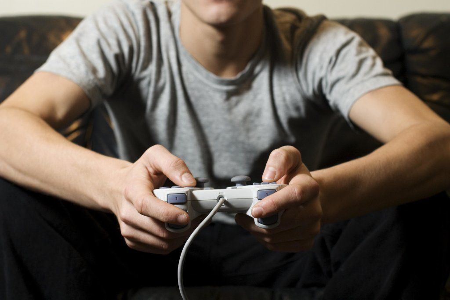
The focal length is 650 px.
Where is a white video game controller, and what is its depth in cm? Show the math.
Location: (211, 197)
Edges: (154, 195), (286, 185)
Size in the image = √((286 - 154)² + (195 - 185)²) = 132 px
True size ≈ 14.8 cm
Depth = focal length × true size / size in the image = 650 × 14.8 / 132 = 72.9 cm
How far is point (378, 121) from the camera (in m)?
1.029
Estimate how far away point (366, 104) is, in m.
1.048
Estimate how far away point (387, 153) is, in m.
0.925
